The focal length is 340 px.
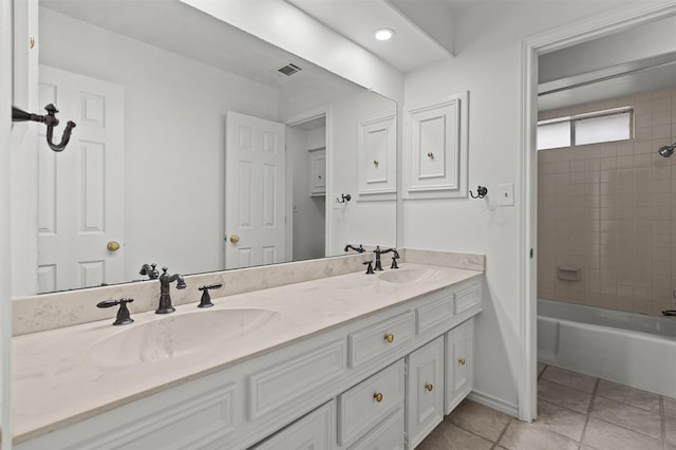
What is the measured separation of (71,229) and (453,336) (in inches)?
66.9

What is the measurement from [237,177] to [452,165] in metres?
1.34

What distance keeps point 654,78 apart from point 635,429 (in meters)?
2.42

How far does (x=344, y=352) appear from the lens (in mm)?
1125

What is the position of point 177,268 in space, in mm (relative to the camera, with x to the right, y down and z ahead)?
(-612, 168, 1318)

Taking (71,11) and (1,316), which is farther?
(71,11)

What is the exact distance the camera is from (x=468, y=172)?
2.10 meters

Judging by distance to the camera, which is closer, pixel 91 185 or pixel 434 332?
pixel 91 185

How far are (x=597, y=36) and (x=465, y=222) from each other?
44.4 inches

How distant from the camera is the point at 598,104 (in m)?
3.09

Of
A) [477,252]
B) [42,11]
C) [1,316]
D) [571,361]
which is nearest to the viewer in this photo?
[1,316]

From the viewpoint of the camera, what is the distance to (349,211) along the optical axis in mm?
2109

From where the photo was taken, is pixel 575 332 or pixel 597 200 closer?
pixel 575 332

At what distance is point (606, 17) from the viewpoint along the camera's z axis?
164 centimetres

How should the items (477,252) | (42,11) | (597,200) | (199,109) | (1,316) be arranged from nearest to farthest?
1. (1,316)
2. (42,11)
3. (199,109)
4. (477,252)
5. (597,200)

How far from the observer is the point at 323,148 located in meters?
1.95

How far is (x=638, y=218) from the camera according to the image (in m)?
2.89

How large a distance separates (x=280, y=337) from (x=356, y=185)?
137 cm

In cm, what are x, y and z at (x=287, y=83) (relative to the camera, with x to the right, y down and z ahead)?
(-25, -69, 169)

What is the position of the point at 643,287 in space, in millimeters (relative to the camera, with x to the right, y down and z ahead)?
(2534, 521, 2855)

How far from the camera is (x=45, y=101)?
102cm

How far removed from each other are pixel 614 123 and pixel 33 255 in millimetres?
4045

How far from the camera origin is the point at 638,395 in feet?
6.93
